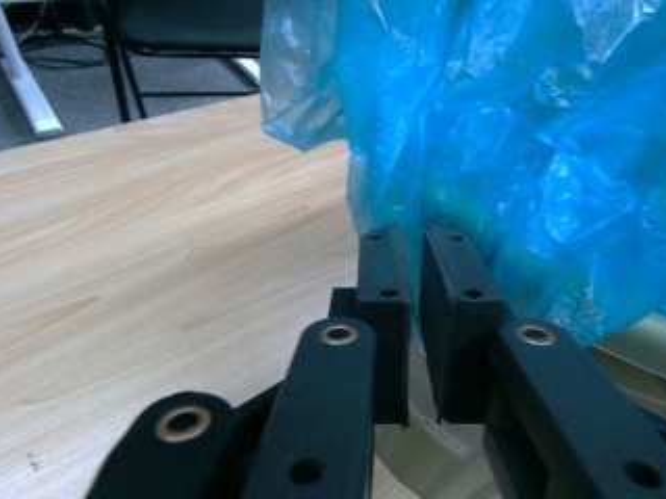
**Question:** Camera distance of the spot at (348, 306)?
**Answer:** 8.7 centimeters

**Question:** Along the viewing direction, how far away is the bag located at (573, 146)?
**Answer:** 10.3 centimeters

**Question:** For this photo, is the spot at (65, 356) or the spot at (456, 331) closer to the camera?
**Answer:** the spot at (456, 331)

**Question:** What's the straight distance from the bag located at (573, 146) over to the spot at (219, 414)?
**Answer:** 9.6 centimeters

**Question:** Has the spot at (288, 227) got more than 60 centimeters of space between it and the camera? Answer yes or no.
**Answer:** no

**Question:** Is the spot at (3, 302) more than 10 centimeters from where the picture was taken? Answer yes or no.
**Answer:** yes

